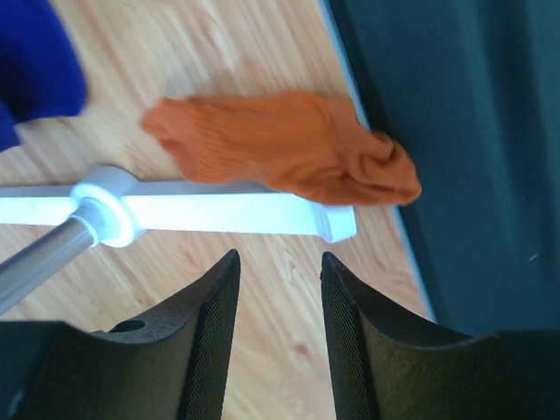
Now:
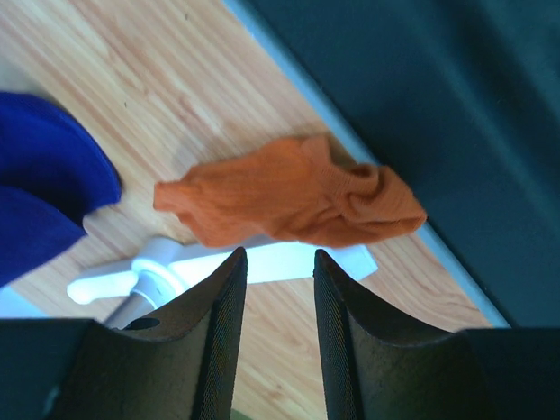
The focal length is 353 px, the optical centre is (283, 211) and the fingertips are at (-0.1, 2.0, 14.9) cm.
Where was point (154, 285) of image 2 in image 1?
[99, 215]
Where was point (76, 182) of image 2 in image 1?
[30, 78]
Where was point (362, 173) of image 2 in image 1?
[381, 139]
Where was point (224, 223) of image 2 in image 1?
[224, 158]
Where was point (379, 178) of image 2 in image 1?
[393, 148]
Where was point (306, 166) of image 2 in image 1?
[326, 121]
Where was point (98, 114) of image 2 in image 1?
[88, 9]
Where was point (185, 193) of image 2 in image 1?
[191, 116]
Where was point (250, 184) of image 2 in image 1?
[264, 124]
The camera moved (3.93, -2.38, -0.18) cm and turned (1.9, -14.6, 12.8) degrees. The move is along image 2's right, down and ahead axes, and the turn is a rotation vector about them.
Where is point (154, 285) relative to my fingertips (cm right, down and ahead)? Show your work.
Same point in image 1: (99, 215)
Lens distortion: small
Corrected for the turn = (99, 215) rotated by (-1.9, 14.6, -12.8) degrees = (207, 253)
Shift in x = 207 - 154 = 53 px
Pixels from centre = 207 - 283 = -76 px
Depth = (focal length * move right - pixels from centre * move ahead) / shift = (353 * 3.93 - (-76) * (-0.18)) / 53 = (1387.29 - 13.68) / 53 = 1373.61 / 53 = 25.9 cm
Right of the camera = (x - centre x) * depth / focal length = (154 - 283) * 25.9 / 353 = -9.5 cm
Down from the camera = (y - centre y) * depth / focal length = (285 - 211) * 25.9 / 353 = 5.4 cm
Offset = (right, down, depth) - fingertips = (-9.5, 5.4, 25.9) - (-0.1, 2.0, 14.9) = (-9.4, 3.4, 11.0) cm
Between the fingers? no
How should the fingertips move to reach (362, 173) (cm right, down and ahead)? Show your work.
Same point in image 1: (381, 139)
Lens distortion: small
Corrected for the turn = (381, 139) rotated by (-1.9, 14.6, -12.8) degrees = (466, 112)
Shift in x = 466 - 362 = 104 px
Pixels from centre = 466 - 283 = 183 px
Depth = (focal length * move right - pixels from centre * move ahead) / shift = (353 * 3.93 - 183 * (-0.18)) / 104 = (1387.29 - (-32.94)) / 104 = 1420.23 / 104 = 13.7 cm
Right of the camera = (x - centre x) * depth / focal length = (362 - 283) * 13.7 / 353 = 3.1 cm
Down from the camera = (y - centre y) * depth / focal length = (173 - 211) * 13.7 / 353 = -1.5 cm
Offset = (right, down, depth) - fingertips = (3.1, -1.5, 13.7) - (-0.1, 2.0, 14.9) = (3.2, -3.5, -1.2) cm
Between the fingers? no
